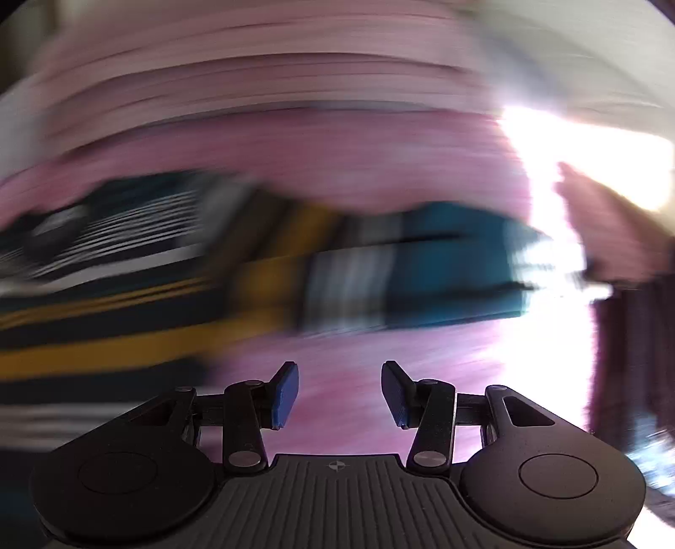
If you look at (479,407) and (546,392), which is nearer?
(479,407)

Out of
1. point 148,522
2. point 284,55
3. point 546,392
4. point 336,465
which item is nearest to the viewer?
point 148,522

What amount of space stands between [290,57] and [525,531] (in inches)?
19.20

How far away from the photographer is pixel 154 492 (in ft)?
0.139

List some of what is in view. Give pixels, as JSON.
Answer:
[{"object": "sweater", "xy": [126, 295]}]

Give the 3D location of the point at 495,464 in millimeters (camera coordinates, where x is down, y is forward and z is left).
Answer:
(33, 50, -33)

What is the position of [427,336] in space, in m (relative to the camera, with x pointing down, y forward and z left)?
(0.029, 0.221, -0.072)

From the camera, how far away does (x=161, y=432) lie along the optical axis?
0.200 feet

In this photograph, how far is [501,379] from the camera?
0.205m

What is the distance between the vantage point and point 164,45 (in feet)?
0.858

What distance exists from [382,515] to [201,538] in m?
0.029

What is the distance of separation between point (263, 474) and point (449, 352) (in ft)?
0.622

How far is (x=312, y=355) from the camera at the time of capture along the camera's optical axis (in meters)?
0.208

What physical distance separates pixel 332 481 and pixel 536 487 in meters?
0.039

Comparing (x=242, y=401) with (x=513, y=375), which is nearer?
(x=242, y=401)

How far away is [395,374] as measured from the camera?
4.43 inches

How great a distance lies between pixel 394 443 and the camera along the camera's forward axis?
0.176 meters

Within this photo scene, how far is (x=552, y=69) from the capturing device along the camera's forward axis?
44.1 cm
